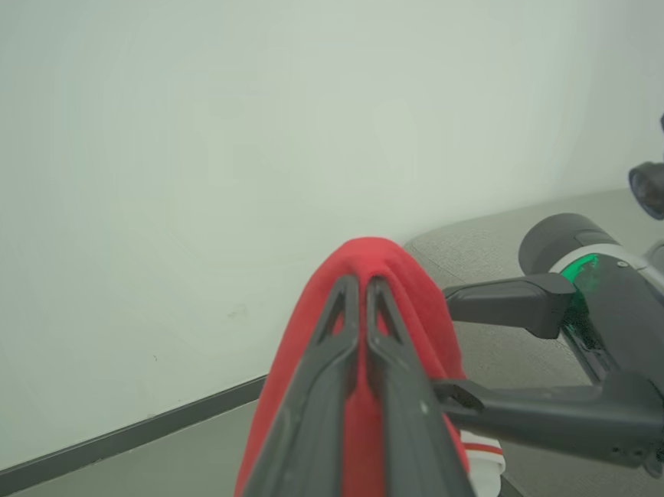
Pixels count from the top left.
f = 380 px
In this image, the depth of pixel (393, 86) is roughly fifty-eight centimetres.
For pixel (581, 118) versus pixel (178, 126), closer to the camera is pixel (178, 126).
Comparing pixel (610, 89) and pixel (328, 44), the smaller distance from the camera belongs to pixel (328, 44).
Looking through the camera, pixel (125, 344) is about fifty-three centimetres away.
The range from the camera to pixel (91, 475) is fifty-six centimetres.
